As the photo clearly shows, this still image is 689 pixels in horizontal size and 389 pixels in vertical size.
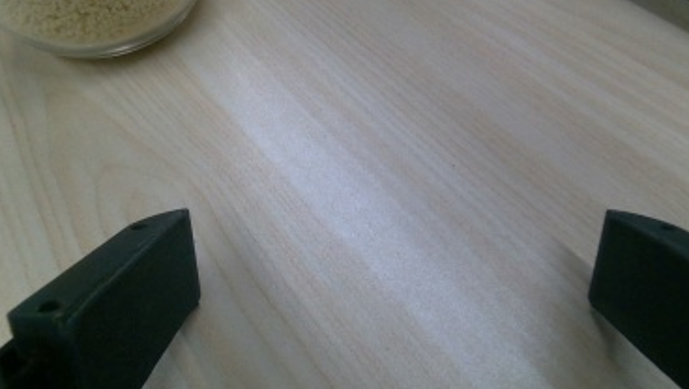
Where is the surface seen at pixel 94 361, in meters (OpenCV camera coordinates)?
(-0.038, 0.026, 0.063)

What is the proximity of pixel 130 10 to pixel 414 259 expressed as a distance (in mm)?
151

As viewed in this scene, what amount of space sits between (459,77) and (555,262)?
3.48 inches

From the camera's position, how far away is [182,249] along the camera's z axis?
0.090m

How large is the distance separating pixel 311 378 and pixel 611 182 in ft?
0.427

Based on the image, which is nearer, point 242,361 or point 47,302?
point 47,302

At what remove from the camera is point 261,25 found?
0.197 m

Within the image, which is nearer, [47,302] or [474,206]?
[47,302]

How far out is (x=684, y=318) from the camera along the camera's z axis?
7.1 centimetres

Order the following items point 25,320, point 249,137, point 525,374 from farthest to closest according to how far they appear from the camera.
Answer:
point 249,137, point 525,374, point 25,320

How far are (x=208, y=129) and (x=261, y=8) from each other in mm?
77

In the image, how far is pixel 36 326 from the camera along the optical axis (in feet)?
0.189

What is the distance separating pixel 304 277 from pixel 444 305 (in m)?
0.047

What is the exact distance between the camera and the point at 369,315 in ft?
0.425

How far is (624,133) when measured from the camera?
0.532 feet

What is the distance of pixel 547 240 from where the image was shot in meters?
0.141

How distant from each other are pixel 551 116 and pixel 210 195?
0.141 metres

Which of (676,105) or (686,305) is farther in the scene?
(676,105)

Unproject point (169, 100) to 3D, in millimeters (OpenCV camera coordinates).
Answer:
(-74, -40, 174)

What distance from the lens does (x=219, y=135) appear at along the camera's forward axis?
6.50 inches

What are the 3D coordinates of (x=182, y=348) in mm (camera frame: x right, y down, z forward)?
(-43, 41, 109)

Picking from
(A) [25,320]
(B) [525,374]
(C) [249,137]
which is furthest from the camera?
(C) [249,137]

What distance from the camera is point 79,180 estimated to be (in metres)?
0.156
